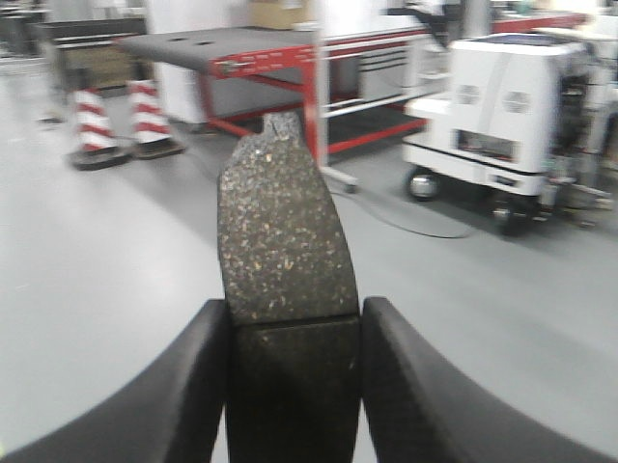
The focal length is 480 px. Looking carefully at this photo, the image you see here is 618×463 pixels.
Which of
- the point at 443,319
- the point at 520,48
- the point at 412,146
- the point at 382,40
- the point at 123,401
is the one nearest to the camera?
the point at 123,401

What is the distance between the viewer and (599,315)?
1.697 meters

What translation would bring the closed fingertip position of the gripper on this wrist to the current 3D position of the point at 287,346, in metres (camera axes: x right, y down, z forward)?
(-0.002, 0.001, -0.012)

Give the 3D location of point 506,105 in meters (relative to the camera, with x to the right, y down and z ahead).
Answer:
(0.881, -0.445, 2.015)

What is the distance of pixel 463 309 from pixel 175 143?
7.926 feet

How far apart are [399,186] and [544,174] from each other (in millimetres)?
841

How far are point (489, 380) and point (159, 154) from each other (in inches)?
101.15

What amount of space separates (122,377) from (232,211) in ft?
5.038

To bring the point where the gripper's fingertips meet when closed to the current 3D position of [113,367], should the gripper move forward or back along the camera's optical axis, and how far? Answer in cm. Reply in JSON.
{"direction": "forward", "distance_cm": 138.8}

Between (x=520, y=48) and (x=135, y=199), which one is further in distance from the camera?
(x=135, y=199)

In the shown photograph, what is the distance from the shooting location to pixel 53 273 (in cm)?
200.5

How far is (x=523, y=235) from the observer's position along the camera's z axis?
2.218 meters

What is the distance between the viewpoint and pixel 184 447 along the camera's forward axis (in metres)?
0.070

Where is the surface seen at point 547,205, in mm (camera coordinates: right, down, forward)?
(1152, -24, 2210)

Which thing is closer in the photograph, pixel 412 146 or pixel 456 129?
pixel 456 129

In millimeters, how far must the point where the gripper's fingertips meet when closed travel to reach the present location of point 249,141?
51

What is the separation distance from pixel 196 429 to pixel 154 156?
3.379 metres

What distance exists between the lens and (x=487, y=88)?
2.053m

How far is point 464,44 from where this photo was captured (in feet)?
6.819

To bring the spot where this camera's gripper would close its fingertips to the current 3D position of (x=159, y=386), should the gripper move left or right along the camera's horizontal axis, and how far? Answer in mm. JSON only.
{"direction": "left", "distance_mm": 23}

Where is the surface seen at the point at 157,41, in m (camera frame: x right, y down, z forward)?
(-0.812, -0.989, 2.793)

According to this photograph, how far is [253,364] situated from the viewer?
110 mm

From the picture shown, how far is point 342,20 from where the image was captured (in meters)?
2.604

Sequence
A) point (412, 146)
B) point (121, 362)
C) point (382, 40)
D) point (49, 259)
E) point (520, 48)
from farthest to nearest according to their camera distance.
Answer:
point (382, 40) > point (412, 146) > point (49, 259) > point (520, 48) > point (121, 362)

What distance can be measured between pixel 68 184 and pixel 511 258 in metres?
2.482

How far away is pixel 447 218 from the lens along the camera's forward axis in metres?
2.386

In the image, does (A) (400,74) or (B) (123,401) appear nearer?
(B) (123,401)
